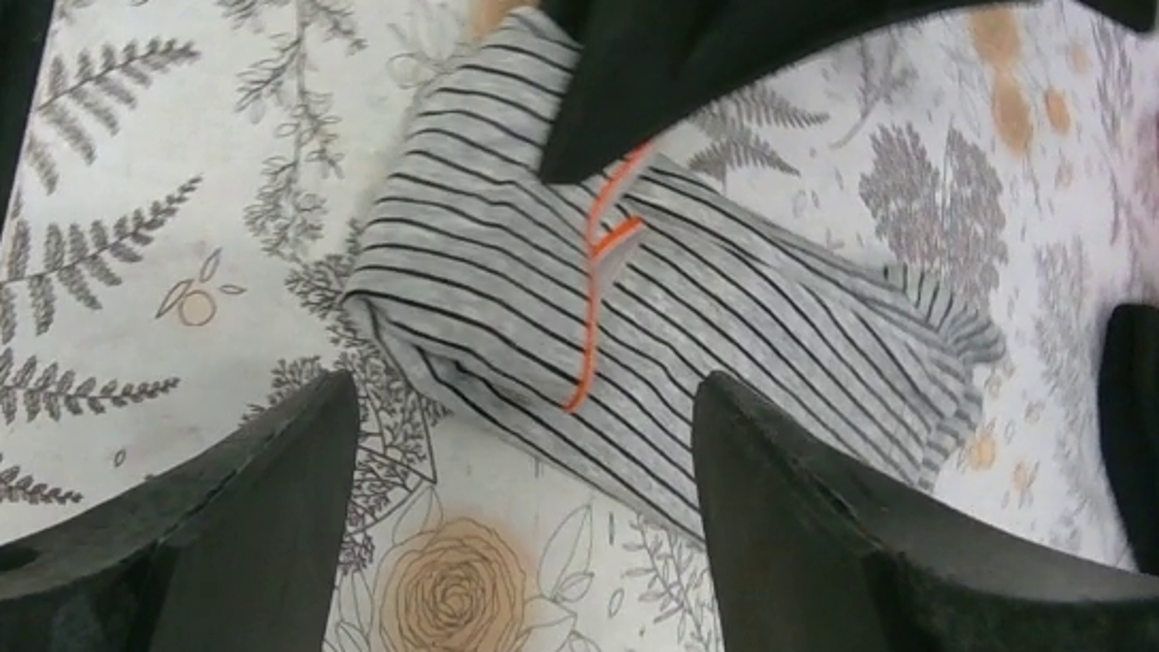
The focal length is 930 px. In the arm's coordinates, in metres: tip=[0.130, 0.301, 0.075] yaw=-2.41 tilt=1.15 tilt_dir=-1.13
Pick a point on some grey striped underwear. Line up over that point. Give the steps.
Grey striped underwear: pixel (719, 292)
Where the gripper would land: (353, 409)
Error right in the image ≈ 0.091 m
Error up in the image ≈ 0.031 m
Image right, in the arm's axes = (cos(yaw), sin(yaw)) = (cos(-2.41), sin(-2.41)) = (-0.744, -0.668)
Image up, in the arm's axes = (-sin(yaw), cos(yaw)) = (0.668, -0.744)
Move = error right × image right + error up × image up = 0.091 × (-0.744, -0.668) + 0.031 × (0.668, -0.744) = (-0.047, -0.084) m
Target = tip + move = (0.130, 0.301) + (-0.047, -0.084) = (0.083, 0.217) m
Distance to move = √((-0.047)² + (-0.084)²) = 0.096 m
Already lined up (within 0.02 m)? 0.096 ≥ 0.02, so no
